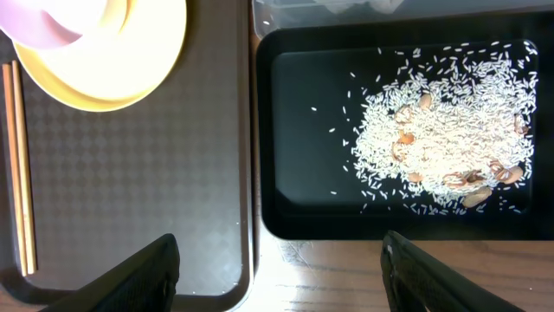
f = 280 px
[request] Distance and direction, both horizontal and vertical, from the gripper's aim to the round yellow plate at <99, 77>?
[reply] left: 7.4 inches, then up: 0.9 inches
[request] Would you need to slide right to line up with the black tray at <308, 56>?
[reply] yes
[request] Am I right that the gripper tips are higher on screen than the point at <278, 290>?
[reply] yes
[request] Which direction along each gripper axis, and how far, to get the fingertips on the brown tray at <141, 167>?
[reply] left: 5.8 inches, then down: 2.7 inches, then forward: 7.8 inches
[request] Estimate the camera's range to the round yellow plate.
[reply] 11.6 inches
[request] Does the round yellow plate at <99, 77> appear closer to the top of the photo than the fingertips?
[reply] yes
